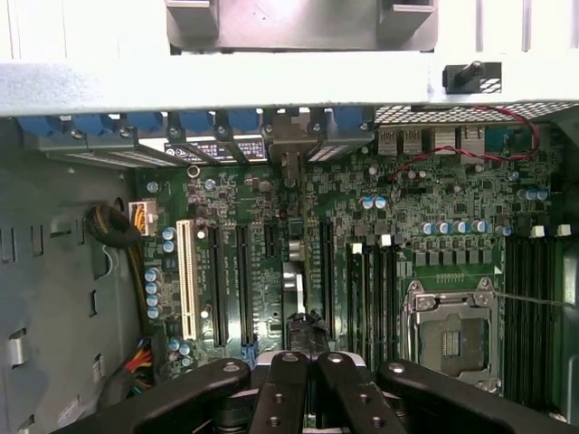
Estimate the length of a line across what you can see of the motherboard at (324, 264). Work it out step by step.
Real size: about 30.4 cm
Endpoints: (145, 264), (545, 264)
Size in pixels = 545 - 145 = 400 px
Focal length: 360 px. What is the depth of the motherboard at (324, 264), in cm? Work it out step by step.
Distance from the camera = focal length * real size / size in pixels = 360 * 30.4 / 400 = 27.4 cm
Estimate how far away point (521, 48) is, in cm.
28.1
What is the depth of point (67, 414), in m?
0.176
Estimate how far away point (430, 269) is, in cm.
27.1
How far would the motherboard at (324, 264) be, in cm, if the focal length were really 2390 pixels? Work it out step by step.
Distance from the camera = focal length * real size / size in pixels = 2390 * 30.4 / 400 = 181.6 cm
